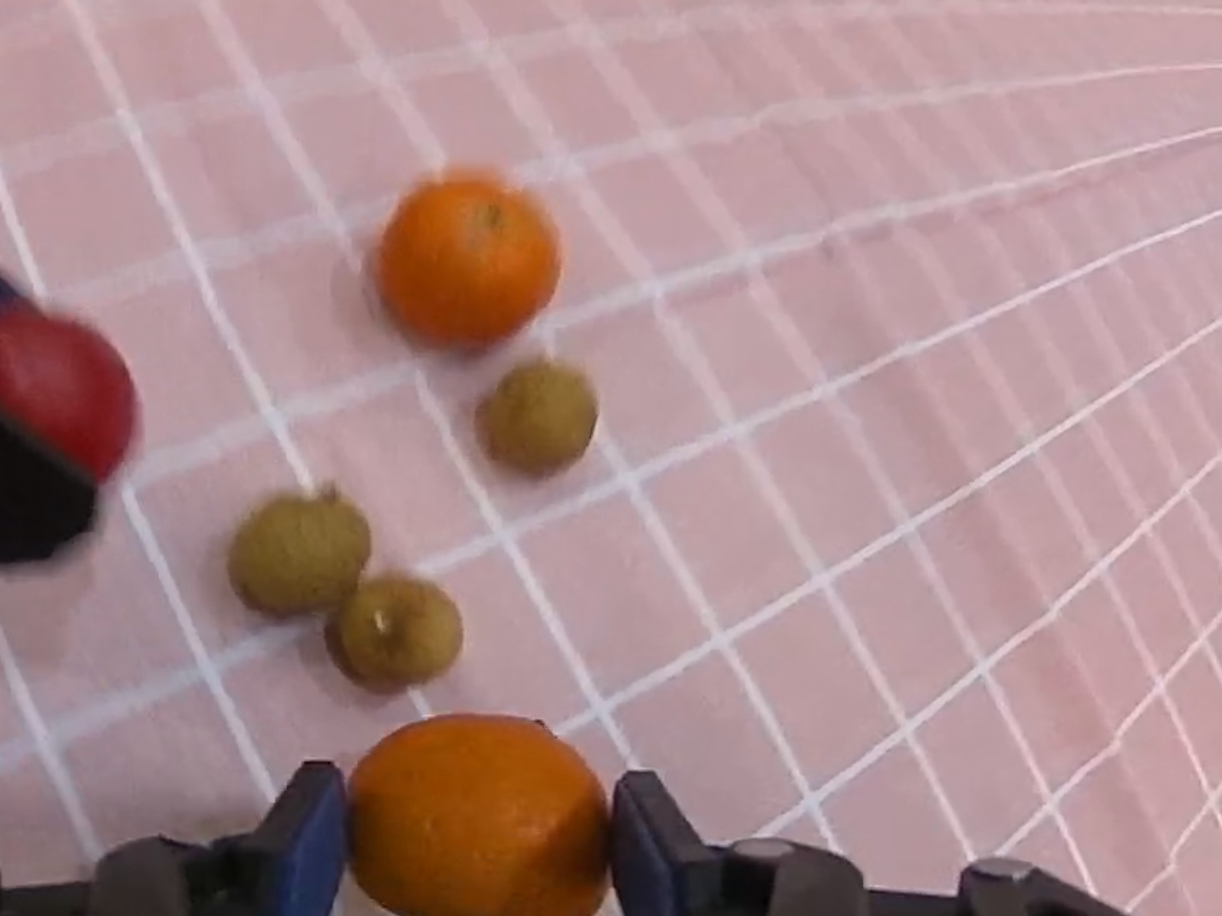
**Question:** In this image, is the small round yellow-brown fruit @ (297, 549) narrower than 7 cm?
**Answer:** yes

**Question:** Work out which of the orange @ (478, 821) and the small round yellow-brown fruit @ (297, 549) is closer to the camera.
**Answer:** the orange

